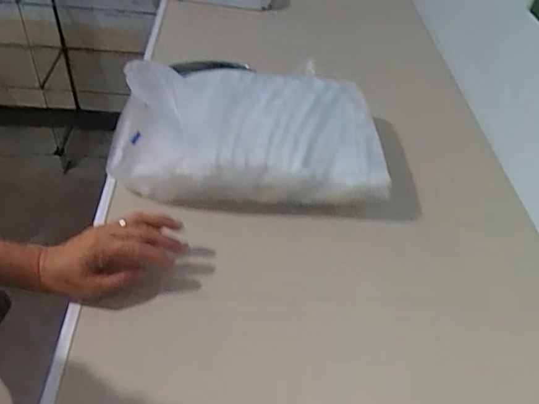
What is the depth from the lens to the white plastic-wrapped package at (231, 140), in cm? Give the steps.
Opposite edges: (109, 151), (390, 175)
Physical size across the view ≈ 38.9 cm
Apparent size = √((390 − 109)² + (175 − 151)²) = 282 px
Focal length ≈ 490 px
Depth = focal length × physical size ÷ apparent size = 490 × 38.9 ÷ 282 = 67.6 cm
